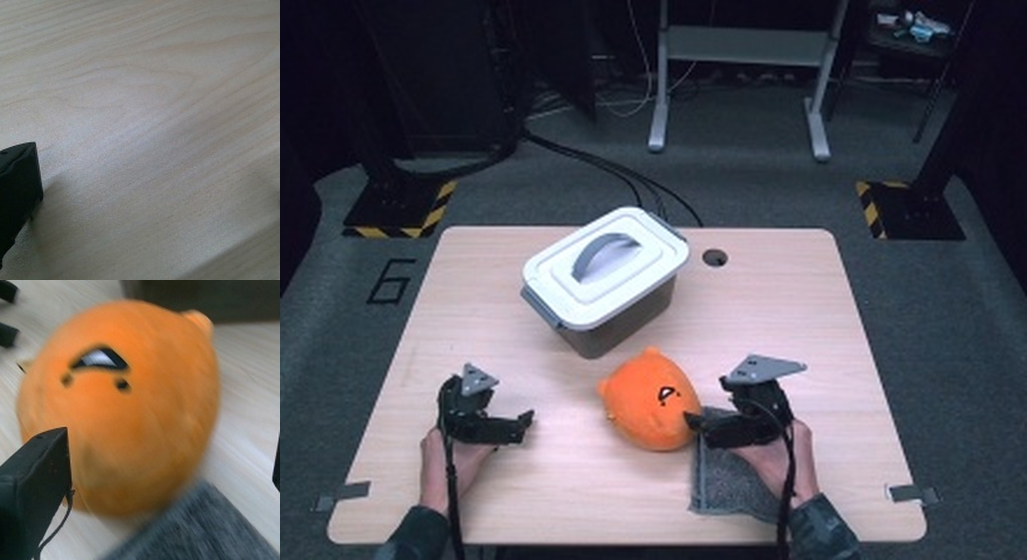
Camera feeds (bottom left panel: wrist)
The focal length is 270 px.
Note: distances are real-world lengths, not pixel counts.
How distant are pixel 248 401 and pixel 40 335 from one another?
0.774 feet

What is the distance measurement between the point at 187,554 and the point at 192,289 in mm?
225

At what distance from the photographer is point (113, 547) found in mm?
172

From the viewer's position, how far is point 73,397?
13.0 centimetres

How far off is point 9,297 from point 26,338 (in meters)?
0.087

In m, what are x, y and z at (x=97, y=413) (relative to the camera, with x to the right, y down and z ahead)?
(-0.020, -0.003, 0.129)

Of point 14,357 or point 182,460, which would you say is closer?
point 182,460

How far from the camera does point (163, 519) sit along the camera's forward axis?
169 mm

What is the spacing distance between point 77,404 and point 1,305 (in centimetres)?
31.5

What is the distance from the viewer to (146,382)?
135mm

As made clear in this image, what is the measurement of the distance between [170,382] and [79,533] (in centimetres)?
11.6

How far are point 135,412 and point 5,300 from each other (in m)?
0.320

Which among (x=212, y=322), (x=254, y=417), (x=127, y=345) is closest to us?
(x=127, y=345)

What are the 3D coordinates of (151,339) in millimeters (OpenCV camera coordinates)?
(6, -42, 144)

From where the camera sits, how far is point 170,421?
0.142 meters

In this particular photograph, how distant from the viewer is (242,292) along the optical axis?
0.834 feet

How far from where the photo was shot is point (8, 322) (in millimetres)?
340

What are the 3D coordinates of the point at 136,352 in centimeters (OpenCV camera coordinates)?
(-0.2, -3.4, 13.6)

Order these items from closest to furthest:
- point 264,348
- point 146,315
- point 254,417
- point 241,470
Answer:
point 146,315 < point 241,470 < point 254,417 < point 264,348

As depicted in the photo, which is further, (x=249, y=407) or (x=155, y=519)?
(x=249, y=407)

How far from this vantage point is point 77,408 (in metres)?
0.127

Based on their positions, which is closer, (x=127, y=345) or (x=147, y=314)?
(x=127, y=345)

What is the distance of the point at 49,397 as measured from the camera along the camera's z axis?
0.135 meters
